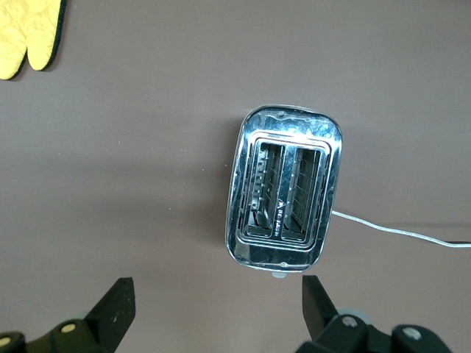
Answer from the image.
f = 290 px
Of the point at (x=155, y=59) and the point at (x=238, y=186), the point at (x=155, y=59) is lower.
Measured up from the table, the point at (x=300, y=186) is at 13.8 centimetres.
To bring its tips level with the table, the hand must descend 43.7 centimetres.
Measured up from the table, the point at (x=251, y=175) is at 18.0 centimetres.
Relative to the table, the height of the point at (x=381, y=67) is 0.0 centimetres.
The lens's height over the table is 59.2 centimetres.
